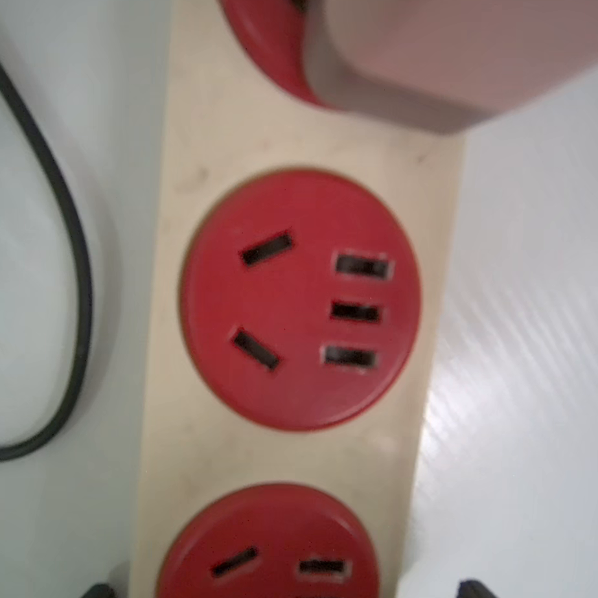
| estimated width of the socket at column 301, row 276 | 1.6 in. |
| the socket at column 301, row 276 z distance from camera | 2.9 in. |
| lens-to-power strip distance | 2.7 in. |
